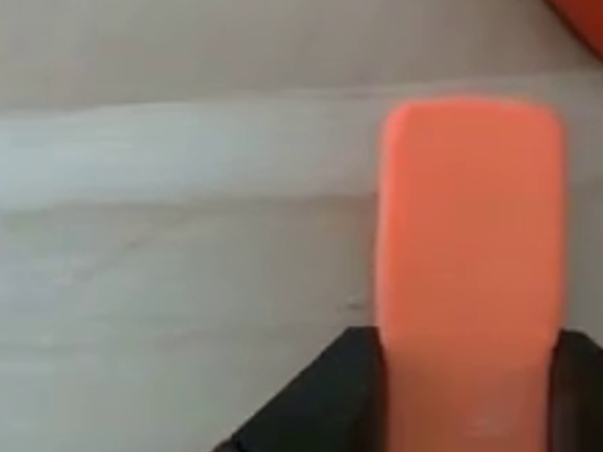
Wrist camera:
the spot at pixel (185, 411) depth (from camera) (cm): 9.7
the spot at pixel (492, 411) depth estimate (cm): 9.7
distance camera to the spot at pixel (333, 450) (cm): 7.3
